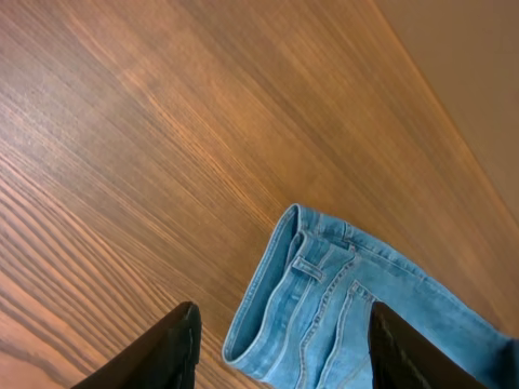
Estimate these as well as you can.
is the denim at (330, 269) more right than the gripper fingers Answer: Yes.
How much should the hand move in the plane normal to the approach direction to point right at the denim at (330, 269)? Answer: To line the gripper up with the denim at (330, 269) in its own frame, it should move 2.1 in right and 7.7 in down.
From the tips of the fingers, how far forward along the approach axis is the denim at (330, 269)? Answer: Along the tool axis, the denim at (330, 269) sits beyond the tool tip by 10.6 in.
